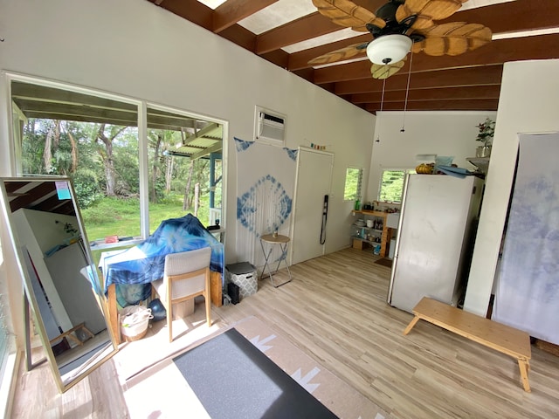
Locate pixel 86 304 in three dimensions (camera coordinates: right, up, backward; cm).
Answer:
(-161, -79, -182)

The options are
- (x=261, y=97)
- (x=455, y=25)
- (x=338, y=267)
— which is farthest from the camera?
(x=338, y=267)

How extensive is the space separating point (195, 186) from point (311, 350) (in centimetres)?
226

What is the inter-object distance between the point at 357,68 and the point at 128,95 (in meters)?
3.01

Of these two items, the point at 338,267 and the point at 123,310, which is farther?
the point at 338,267

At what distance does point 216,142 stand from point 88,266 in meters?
1.89

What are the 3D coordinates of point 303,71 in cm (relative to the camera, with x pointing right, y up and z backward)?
(40, 229, -362)

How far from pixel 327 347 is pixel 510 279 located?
2096mm

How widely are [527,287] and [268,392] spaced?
9.09 feet

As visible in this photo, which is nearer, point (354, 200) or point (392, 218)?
point (392, 218)

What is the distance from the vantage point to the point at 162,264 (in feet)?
7.20

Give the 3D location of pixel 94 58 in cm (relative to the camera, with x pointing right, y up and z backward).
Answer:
(-161, 131, -191)

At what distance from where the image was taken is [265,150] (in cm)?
329

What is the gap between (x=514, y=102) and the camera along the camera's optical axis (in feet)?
7.55

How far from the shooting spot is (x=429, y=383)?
5.99 ft

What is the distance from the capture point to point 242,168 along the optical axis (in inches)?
120

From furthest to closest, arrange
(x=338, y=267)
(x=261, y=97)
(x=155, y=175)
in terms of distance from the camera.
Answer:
1. (x=338, y=267)
2. (x=261, y=97)
3. (x=155, y=175)

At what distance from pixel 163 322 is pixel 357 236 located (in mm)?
4355

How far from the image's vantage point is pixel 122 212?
225 cm

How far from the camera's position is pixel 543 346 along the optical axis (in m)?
2.31

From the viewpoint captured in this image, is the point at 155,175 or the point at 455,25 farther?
the point at 155,175

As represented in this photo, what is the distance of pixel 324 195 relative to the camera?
4.39 meters

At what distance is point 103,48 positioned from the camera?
1936 millimetres
